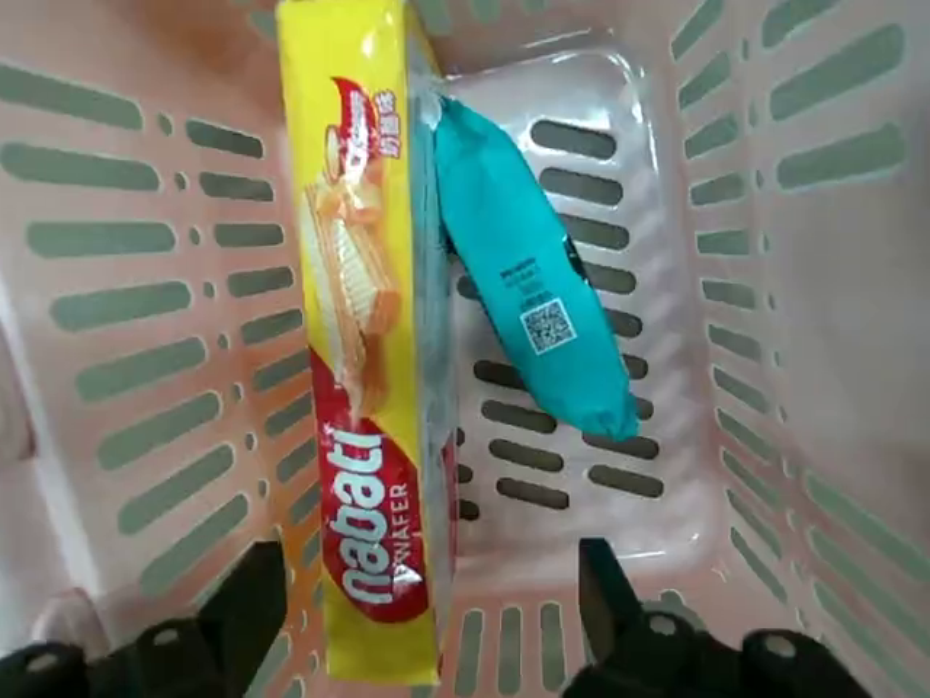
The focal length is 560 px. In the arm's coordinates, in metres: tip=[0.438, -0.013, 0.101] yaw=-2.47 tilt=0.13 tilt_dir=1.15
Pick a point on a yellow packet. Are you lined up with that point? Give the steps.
Yellow packet: pixel (356, 61)
Going straight down, the gripper lands at: (445, 520)
Error right in the image ≈ -0.017 m
Error up in the image ≈ 0.127 m
Image right, in the arm's axes = (cos(yaw), sin(yaw)) = (cos(-2.47), sin(-2.47)) = (-0.783, -0.622)
Image up, in the arm's axes = (-sin(yaw), cos(yaw)) = (0.622, -0.783)
Move = error right × image right + error up × image up = -0.017 × (-0.783, -0.622) + 0.127 × (0.622, -0.783) = (0.092, -0.089) m
Target = tip + move = (0.438, -0.013) + (0.092, -0.089) = (0.530, -0.102) m
Length of the move = √(0.092² + (-0.089)²) = 0.128 m
Lined up (within 0.02 m)? 0.128 ≥ 0.02, so no
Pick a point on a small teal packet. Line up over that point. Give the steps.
Small teal packet: pixel (515, 247)
Going straight down, the gripper lands at: (445, 520)
Error right in the image ≈ 0.020 m
Error up in the image ≈ 0.083 m
Image right, in the arm's axes = (cos(yaw), sin(yaw)) = (cos(-2.47), sin(-2.47)) = (-0.783, -0.622)
Image up, in the arm's axes = (-sin(yaw), cos(yaw)) = (0.622, -0.783)
Move = error right × image right + error up × image up = 0.020 × (-0.783, -0.622) + 0.083 × (0.622, -0.783) = (0.036, -0.077) m
Target = tip + move = (0.438, -0.013) + (0.036, -0.077) = (0.474, -0.090) m
Length of the move = √(0.036² + (-0.077)²) = 0.085 m
Lined up before moving (within 0.02 m)? 0.085 ≥ 0.02, so no
